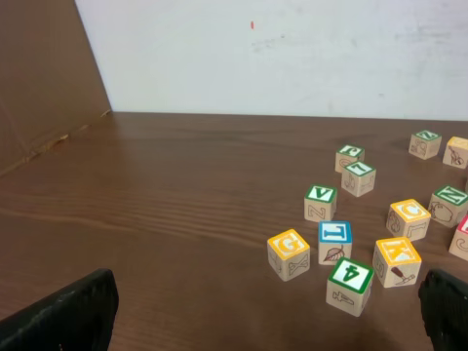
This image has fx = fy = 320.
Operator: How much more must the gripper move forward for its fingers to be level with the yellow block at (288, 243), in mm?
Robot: 166 mm
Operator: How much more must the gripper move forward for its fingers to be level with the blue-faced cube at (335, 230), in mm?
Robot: 179 mm
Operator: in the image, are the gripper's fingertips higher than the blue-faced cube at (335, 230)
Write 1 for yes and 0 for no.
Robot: 0
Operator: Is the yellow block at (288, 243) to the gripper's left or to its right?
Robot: Right
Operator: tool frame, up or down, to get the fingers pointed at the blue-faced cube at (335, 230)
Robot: Down
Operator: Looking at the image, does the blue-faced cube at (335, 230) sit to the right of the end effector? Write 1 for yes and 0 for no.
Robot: 1
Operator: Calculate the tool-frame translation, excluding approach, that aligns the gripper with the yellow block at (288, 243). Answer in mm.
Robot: 21 mm to the right, then 113 mm down
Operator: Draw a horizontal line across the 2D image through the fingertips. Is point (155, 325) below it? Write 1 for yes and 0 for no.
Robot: 1
